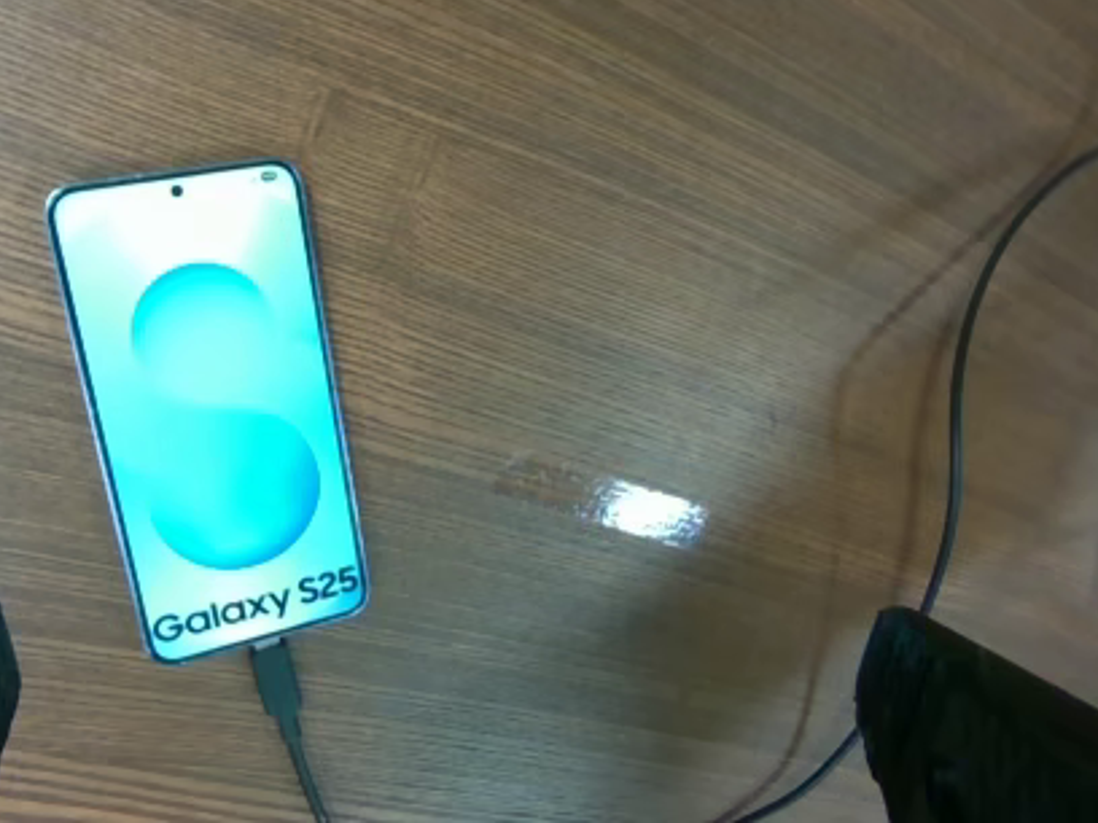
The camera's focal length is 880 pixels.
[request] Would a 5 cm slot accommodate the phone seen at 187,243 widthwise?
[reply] no
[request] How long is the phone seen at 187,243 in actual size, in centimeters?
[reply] ~14.4 cm
